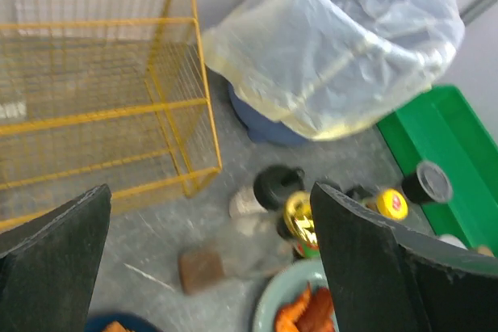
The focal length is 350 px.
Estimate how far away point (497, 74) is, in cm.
74.3
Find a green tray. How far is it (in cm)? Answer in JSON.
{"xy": [434, 131], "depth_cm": 77.6}
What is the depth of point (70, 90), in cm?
51.4
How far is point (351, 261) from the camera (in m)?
0.104
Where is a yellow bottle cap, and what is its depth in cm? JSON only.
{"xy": [391, 203], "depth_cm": 37.3}
